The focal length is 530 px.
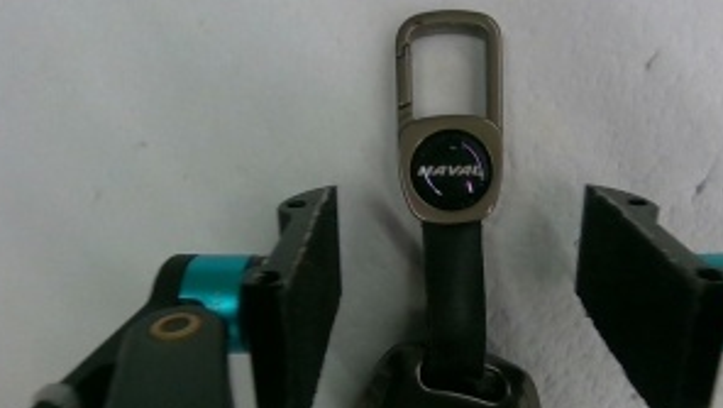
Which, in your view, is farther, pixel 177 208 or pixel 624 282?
pixel 177 208

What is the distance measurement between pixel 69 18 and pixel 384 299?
91mm

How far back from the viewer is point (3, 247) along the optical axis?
120mm

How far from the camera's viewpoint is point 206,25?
116 millimetres

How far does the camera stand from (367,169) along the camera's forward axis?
112 mm

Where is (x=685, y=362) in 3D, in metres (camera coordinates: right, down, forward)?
(0.041, 0.020, 0.063)

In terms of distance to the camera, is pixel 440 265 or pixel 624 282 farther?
pixel 440 265

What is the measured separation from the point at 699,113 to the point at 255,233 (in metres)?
0.096

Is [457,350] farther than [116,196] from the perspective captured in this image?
No

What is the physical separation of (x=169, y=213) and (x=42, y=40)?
4.7cm

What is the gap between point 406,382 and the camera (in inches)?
3.71

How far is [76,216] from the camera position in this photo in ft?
0.389

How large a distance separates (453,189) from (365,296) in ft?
0.098

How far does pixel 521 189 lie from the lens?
108 mm

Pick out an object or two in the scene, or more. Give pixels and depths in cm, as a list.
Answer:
- white mat (72, 62): 11.9 cm
- metal clasp (448, 54): 10.9 cm

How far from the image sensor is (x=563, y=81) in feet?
0.353

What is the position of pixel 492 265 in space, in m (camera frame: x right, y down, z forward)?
(0.027, 0.013, 0.109)

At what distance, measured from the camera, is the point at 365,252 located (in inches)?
4.40
